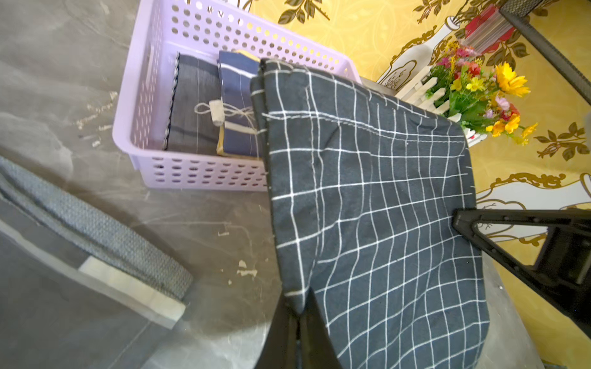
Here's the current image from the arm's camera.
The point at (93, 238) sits 0.180 m from the camera.
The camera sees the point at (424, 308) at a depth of 0.187 m.
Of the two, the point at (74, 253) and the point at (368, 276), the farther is the point at (74, 253).
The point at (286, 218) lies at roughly 0.090 m from the camera.
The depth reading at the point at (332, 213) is 0.118 m.
